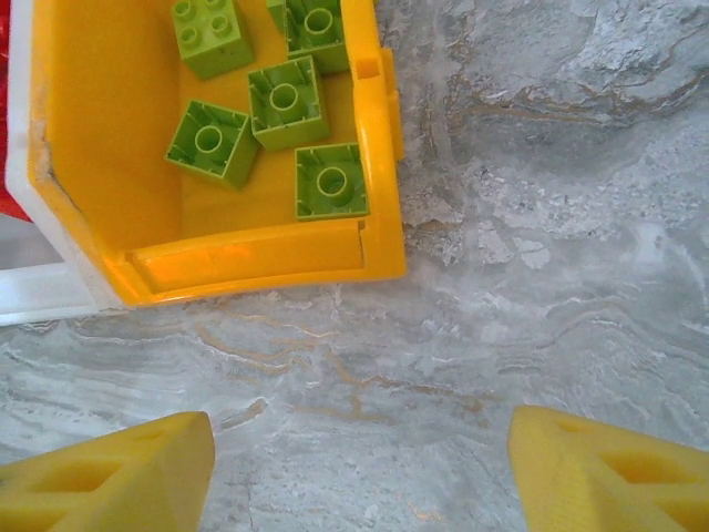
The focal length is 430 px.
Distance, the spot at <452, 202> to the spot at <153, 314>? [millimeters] roughly 156 millimeters
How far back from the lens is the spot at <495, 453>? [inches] roughly 7.0 inches
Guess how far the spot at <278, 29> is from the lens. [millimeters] roughly 217 millimeters
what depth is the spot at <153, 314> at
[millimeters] roughly 216 millimeters
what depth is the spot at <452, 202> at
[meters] roughly 0.197 meters
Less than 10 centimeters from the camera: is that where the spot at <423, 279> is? no
